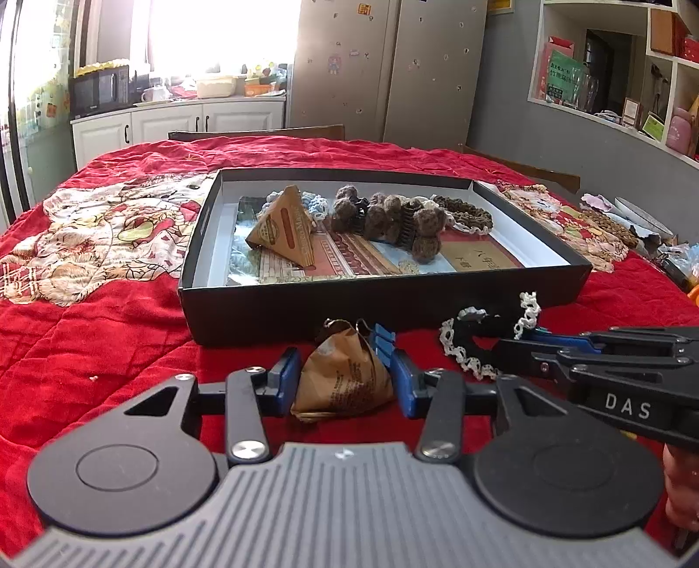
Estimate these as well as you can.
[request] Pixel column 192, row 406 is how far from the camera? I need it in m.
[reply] About 0.08 m.
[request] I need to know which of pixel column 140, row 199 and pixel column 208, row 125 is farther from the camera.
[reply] Pixel column 208, row 125.
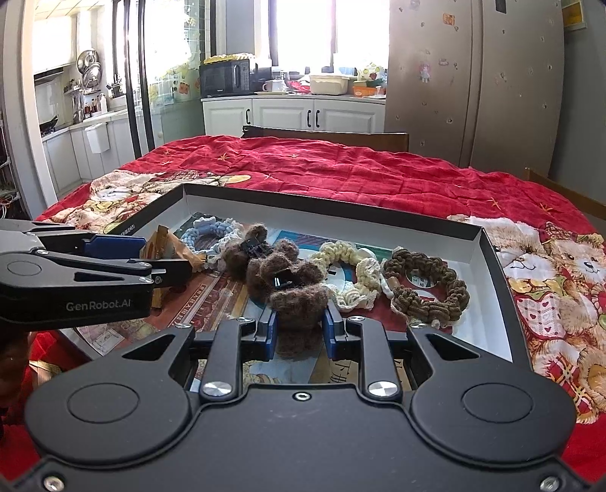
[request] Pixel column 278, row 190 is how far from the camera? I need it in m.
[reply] About 0.38 m.
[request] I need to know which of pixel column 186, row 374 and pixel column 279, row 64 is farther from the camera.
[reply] Pixel column 279, row 64.
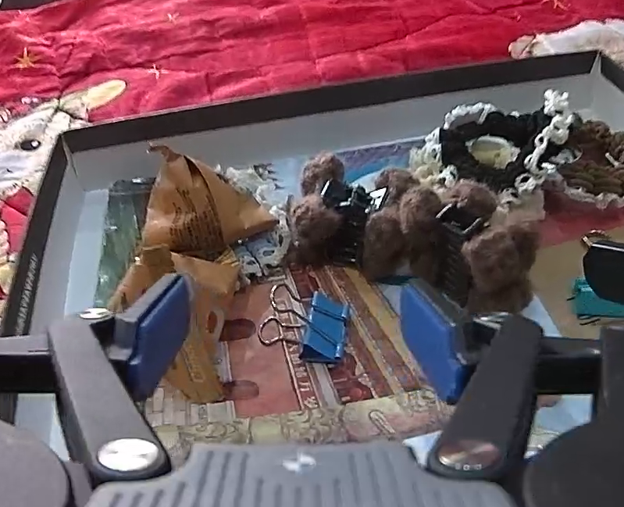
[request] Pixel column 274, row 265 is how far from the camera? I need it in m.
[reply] About 0.24 m.
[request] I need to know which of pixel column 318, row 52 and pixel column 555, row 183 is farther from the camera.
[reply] Pixel column 318, row 52.
